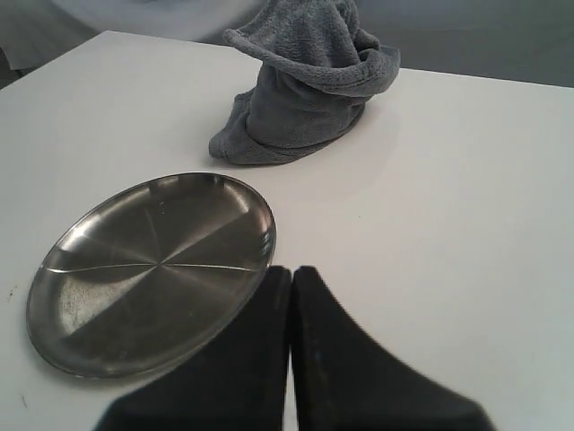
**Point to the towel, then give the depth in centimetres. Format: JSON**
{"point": [301, 85], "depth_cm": 49.8}

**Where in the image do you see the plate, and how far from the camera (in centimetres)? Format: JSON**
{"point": [148, 268], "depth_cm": 46.8}

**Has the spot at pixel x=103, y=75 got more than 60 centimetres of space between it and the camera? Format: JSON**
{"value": true}

